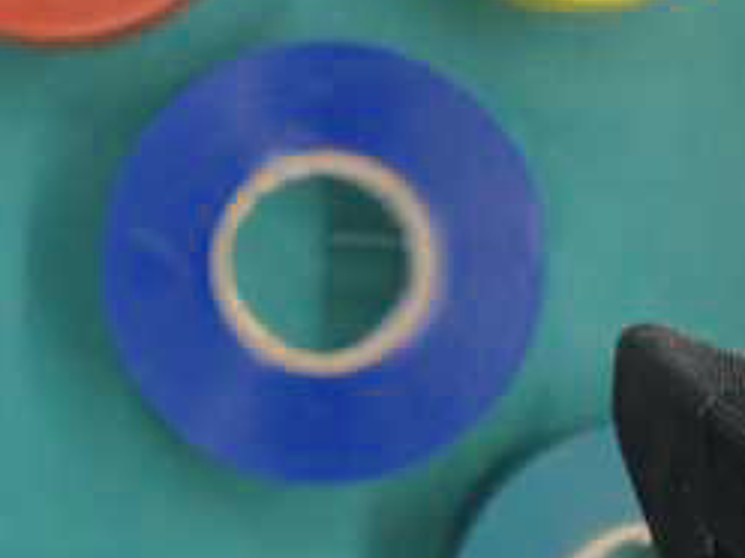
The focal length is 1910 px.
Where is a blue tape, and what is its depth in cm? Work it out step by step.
Pixel: (280, 103)
Opposite edges: (106, 262), (542, 262)
Size in pixels = 542 − 106 = 436 px
Physical size ≈ 7.5 cm
Depth = focal length × physical size / size in pixels = 1910 × 7.5 / 436 = 32.9 cm
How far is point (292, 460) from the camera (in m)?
0.33
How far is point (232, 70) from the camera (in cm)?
32.9
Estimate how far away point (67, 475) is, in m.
0.35
